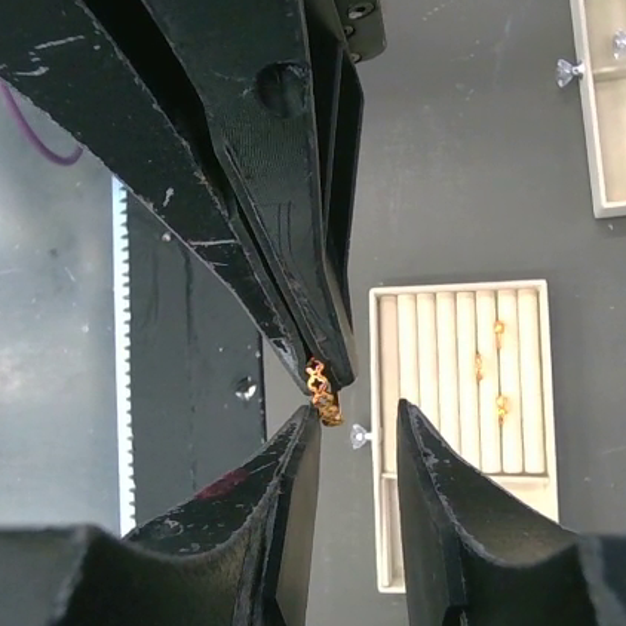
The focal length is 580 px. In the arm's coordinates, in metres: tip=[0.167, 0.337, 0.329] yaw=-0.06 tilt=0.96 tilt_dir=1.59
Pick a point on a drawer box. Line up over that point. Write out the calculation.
Drawer box: at (460, 350)
Where the gripper would land: (408, 397)
Error right in the image ≈ 0.041 m
Error up in the image ≈ 0.037 m
Image right, in the arm's axes = (cos(yaw), sin(yaw)) = (cos(-0.06), sin(-0.06)) = (0.998, -0.060)
Image up, in the arm's axes = (-sin(yaw), cos(yaw)) = (0.060, 0.998)
Move = error right · image right + error up · image up = 0.041 · (0.998, -0.060) + 0.037 · (0.060, 0.998) = (0.043, 0.034) m
Target = tip + move = (0.167, 0.337) + (0.043, 0.034) = (0.210, 0.371) m
Length of the move = √(0.043² + 0.034²) = 0.055 m
Lined up before moving (within 0.02 m)? 0.055 ≥ 0.02, so no
